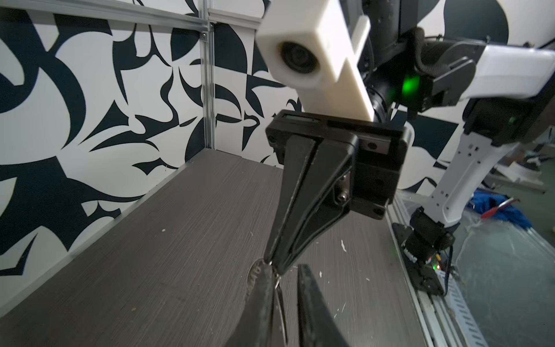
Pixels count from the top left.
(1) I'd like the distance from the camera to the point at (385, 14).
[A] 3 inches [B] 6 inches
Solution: B
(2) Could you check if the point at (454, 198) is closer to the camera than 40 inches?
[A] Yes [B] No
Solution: A
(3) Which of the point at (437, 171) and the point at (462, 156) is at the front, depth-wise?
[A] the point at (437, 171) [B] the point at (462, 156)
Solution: B
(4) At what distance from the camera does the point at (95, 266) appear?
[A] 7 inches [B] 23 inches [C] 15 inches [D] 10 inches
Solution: C
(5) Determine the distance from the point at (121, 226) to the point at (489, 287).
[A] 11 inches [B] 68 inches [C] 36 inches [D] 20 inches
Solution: C
